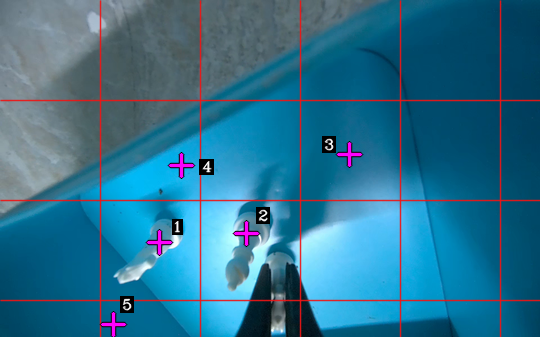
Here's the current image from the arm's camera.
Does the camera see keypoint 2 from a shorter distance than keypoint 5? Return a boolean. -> true
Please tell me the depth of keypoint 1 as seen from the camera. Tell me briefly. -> Roughly 10.1 cm from the viewpoint.
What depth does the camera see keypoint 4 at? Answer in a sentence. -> The depth is 9.8 cm.
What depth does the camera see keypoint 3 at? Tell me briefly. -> 8.4 cm, roughly.
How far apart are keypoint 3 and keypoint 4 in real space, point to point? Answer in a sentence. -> My estimate is 8.2 cm.
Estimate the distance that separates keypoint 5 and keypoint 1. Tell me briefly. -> Around 6.4 cm, point to point.
